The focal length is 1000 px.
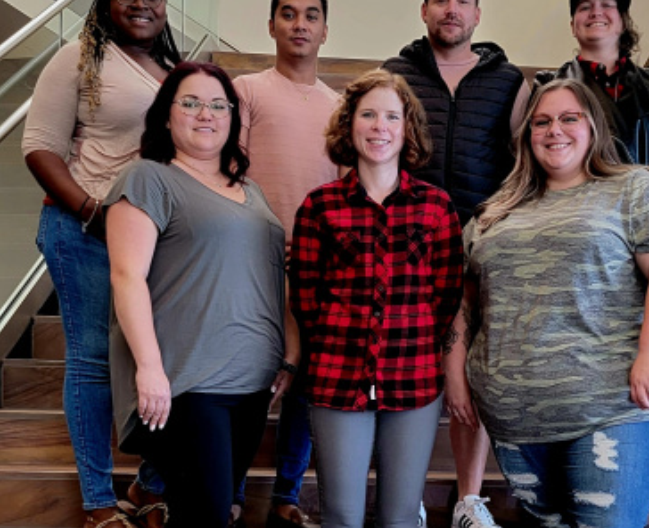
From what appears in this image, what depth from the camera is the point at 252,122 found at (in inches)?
110

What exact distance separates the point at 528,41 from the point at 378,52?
142 cm

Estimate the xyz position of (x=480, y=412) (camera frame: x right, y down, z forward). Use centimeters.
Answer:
(35, 33, 220)

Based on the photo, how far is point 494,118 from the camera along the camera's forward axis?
9.51 feet

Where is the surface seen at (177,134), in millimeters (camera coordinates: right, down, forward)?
(-325, -282, 2303)

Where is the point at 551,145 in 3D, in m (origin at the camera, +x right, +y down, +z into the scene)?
(0.50, -0.26, 2.21)

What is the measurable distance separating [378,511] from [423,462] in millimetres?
144

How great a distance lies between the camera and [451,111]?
291 centimetres

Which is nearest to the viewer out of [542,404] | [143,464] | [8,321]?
[542,404]

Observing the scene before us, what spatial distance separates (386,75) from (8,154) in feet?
5.38

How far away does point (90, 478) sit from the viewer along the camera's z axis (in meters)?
2.59

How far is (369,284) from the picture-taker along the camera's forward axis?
2171 millimetres

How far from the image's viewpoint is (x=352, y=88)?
2.29 metres

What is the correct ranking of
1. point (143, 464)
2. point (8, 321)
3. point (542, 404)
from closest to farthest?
1. point (542, 404)
2. point (143, 464)
3. point (8, 321)

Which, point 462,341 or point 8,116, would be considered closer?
point 462,341

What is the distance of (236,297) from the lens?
2193 mm

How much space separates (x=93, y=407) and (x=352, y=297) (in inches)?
33.3

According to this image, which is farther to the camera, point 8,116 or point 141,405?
point 8,116

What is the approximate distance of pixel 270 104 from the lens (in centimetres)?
278

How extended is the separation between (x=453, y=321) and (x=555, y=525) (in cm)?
51

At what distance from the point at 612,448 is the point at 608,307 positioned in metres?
0.30

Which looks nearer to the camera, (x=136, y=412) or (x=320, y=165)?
(x=136, y=412)

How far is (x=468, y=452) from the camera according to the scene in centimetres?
263
